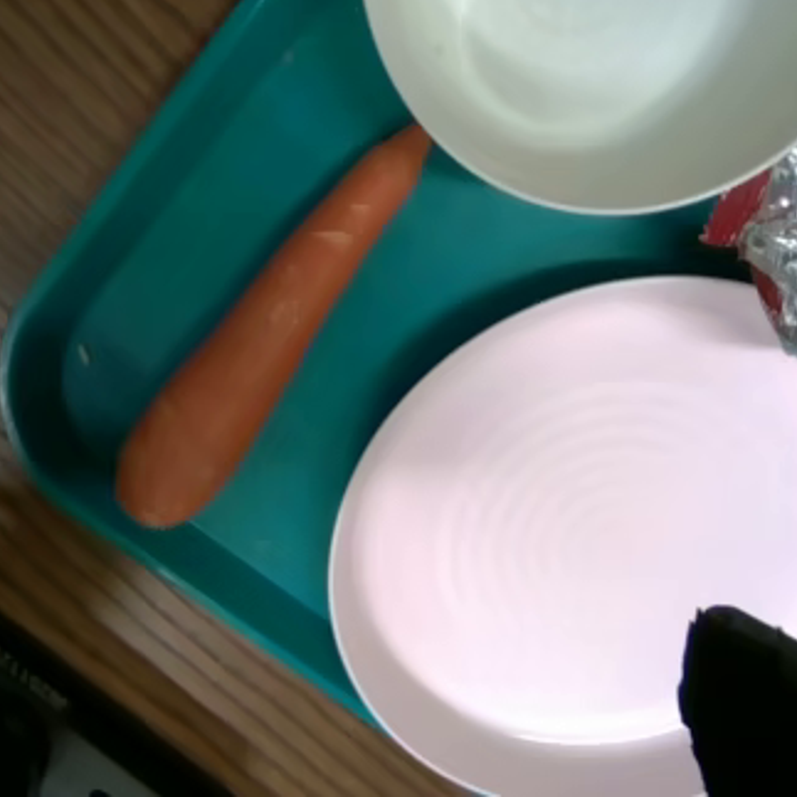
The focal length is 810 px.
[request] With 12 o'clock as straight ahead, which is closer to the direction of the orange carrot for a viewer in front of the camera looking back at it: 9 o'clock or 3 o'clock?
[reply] 3 o'clock
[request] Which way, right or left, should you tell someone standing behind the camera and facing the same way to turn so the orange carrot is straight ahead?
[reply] left
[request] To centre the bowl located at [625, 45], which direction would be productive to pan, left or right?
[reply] right
